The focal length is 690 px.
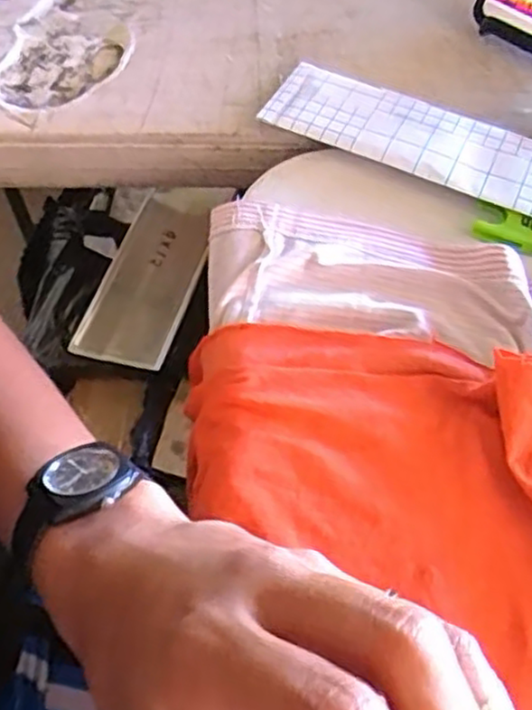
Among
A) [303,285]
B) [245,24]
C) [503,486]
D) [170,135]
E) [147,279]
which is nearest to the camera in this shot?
[503,486]

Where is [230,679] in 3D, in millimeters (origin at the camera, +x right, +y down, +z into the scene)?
(-7, 68, 163)

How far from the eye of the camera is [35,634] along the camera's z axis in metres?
0.421

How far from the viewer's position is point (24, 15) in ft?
1.538

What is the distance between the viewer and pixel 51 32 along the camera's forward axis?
1.520 ft

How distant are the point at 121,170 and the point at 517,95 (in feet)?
0.887

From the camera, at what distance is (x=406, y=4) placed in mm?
478

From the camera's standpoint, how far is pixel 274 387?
326mm

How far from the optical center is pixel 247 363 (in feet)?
1.104

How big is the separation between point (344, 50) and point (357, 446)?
28.2 centimetres

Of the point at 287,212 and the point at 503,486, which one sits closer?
the point at 503,486

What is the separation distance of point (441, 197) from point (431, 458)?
0.154 metres

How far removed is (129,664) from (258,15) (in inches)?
16.74

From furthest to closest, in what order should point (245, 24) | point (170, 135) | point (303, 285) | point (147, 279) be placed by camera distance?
point (147, 279)
point (245, 24)
point (170, 135)
point (303, 285)

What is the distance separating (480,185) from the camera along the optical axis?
38.2 cm

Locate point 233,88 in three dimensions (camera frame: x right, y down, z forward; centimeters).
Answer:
(-2.1, -17.2, 42.8)

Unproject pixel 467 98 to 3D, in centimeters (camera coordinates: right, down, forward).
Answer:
(13.8, -17.4, 44.7)

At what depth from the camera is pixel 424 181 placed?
38.7 centimetres

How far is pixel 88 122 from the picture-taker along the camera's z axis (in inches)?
16.42

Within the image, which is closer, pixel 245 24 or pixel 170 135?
pixel 170 135

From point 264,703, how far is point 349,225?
27.1 cm

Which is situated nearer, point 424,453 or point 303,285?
point 424,453

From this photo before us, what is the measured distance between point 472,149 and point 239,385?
0.662 ft
